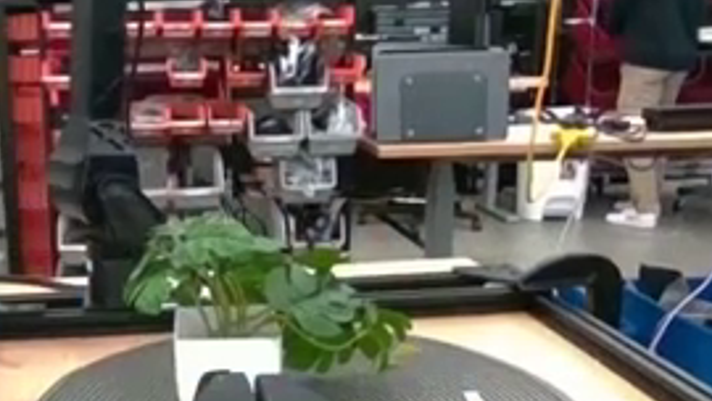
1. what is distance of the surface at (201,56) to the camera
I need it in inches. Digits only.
92.9
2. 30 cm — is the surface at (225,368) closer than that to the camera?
nope
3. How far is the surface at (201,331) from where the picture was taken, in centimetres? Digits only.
51.6
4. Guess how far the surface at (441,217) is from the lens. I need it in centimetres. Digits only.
281.9
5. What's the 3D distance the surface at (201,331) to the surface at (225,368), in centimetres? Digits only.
2.9
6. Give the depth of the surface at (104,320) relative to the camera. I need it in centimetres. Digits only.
70.2
